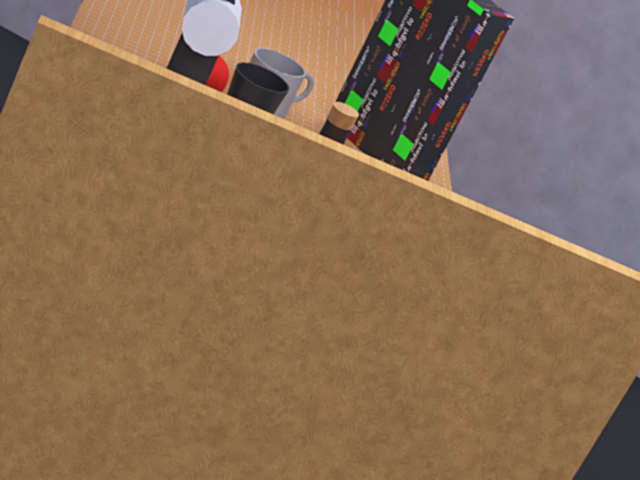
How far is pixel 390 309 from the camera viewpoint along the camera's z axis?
164.6cm

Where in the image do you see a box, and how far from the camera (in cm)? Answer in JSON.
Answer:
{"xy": [420, 77], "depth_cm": 256.1}

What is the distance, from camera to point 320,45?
2993mm

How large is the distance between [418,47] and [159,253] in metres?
1.029

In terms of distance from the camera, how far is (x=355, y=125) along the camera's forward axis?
8.702 feet

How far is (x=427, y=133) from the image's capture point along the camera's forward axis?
2551mm

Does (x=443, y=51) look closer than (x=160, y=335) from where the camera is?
No

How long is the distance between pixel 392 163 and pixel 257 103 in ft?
0.975

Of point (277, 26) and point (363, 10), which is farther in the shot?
point (363, 10)

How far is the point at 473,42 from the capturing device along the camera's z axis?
2491 millimetres

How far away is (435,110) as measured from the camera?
2.541 meters

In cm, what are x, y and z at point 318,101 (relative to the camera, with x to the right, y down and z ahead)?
(-0.2, -22.1, 275.0)

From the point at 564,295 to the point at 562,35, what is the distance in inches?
115.94

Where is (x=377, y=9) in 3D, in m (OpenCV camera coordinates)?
(0.111, -0.446, 3.327)

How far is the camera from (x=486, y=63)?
8.309 ft

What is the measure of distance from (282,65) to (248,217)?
1.061 metres

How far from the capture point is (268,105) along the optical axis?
2.396 meters

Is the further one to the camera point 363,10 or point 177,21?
point 363,10
